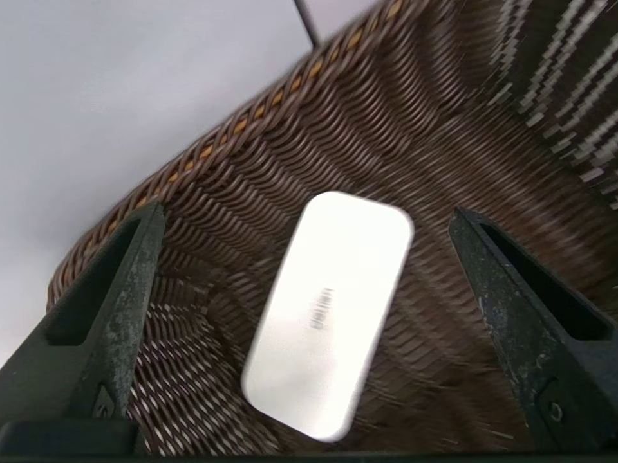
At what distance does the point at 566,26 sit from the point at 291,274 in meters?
0.17

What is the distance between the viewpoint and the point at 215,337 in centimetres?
27.4

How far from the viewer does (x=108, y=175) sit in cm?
18.3

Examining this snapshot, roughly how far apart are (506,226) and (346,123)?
0.367 feet

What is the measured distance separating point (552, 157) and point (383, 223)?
105 mm

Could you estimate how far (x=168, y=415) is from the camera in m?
0.21

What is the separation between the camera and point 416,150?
10.48 inches

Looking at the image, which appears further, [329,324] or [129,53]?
[329,324]

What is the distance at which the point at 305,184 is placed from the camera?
240 millimetres

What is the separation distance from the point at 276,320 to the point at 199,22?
150mm

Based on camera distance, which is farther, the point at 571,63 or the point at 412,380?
the point at 412,380

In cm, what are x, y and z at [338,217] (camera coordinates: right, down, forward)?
(1.6, -0.8, 23.3)

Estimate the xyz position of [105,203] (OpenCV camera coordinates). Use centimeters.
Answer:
(-10.0, -1.4, 19.6)

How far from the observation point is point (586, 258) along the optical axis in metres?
0.23

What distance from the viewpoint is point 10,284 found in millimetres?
211

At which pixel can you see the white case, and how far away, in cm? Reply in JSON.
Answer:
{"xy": [327, 314], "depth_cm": 22.3}

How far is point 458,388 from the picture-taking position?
0.756 ft
